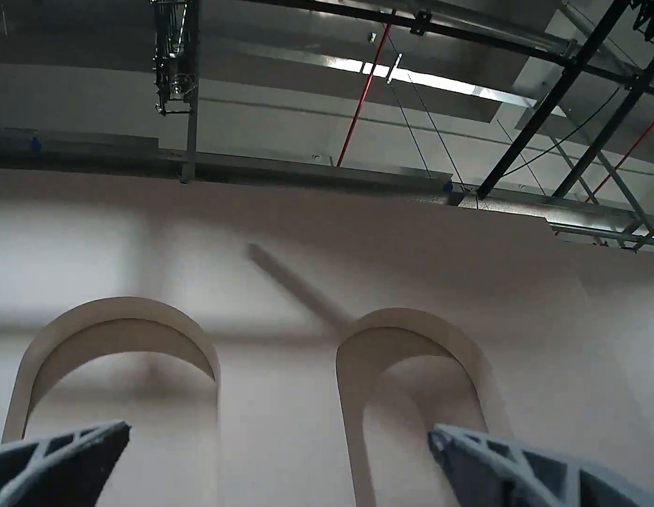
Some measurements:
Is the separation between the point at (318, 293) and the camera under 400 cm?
yes
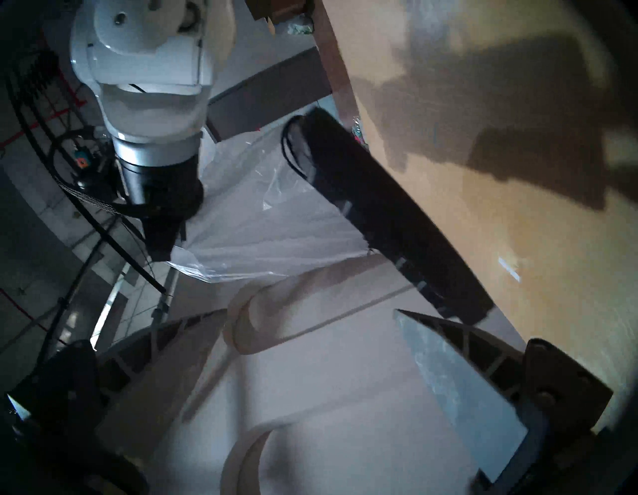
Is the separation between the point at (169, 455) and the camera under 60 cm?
no
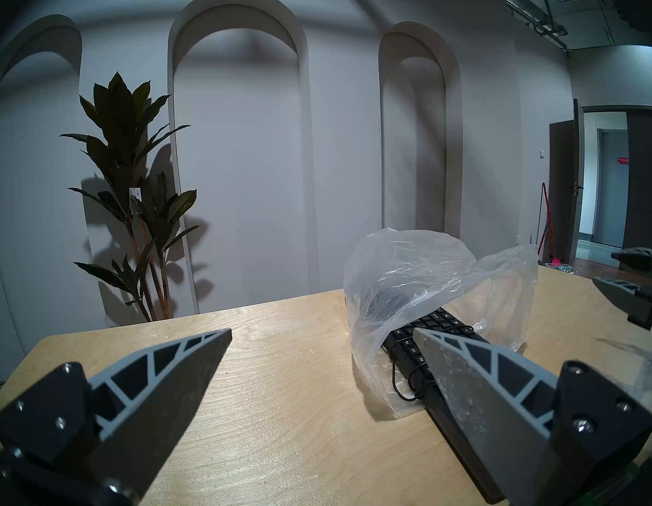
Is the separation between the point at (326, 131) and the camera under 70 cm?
no
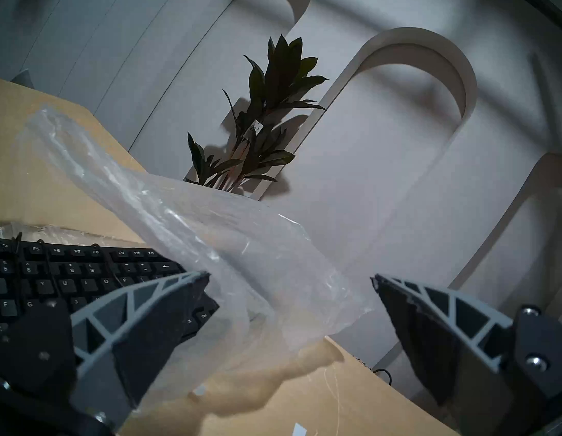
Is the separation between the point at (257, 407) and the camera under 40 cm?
yes
